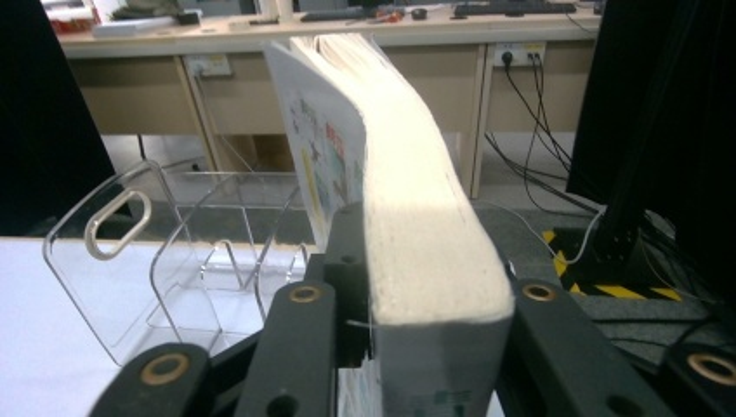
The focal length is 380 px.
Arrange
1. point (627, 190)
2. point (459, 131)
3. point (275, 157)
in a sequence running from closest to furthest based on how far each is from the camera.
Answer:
point (627, 190) < point (459, 131) < point (275, 157)

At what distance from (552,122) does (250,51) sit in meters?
1.20

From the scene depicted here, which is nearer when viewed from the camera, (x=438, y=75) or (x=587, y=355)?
(x=587, y=355)

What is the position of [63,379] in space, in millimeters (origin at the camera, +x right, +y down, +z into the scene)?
(-274, 153, 337)

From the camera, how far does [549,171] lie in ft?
6.14

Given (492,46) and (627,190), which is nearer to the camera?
(627,190)

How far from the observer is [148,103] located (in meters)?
1.64

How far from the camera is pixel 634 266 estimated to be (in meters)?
1.29

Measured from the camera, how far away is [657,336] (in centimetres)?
108.0

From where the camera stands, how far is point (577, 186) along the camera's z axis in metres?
1.37

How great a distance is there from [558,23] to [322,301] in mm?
1519

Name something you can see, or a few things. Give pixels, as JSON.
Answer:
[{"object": "rack", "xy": [183, 252]}]

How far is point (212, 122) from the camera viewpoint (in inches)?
65.67

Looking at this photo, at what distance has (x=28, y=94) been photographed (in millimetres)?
1241

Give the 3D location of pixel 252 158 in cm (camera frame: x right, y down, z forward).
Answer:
(-61.4, -26.7, 200.7)

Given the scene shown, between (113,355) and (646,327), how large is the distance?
1.32 metres

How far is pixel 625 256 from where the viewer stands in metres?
1.30

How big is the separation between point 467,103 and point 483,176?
51.1 cm
